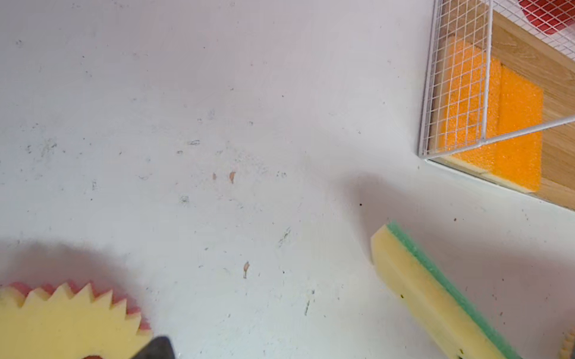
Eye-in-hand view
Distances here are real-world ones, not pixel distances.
Operator: Now find how far the spot at 506,24 is from the spot at 489,110.
Robot: around 13.3 centimetres
Operator: closest to cam between the spot at 506,24 and the spot at 288,211?
Robot: the spot at 288,211
Operator: Please identify which of the spot at 348,316 and the spot at 465,182 is nearest the camera.
Robot: the spot at 348,316
Operator: Estimate how far from the lens the spot at 131,199 is.
Robot: around 29.2 centimetres
Operator: How far is the spot at 489,110 from where the picture was taken?
Robot: around 36.6 centimetres
Operator: Checking: how far is the spot at 434,217 from my camera right now?
Robot: around 37.3 centimetres
Operator: Please determine how far apart the spot at 434,217 and the spot at 288,211 are.
Robot: around 14.9 centimetres
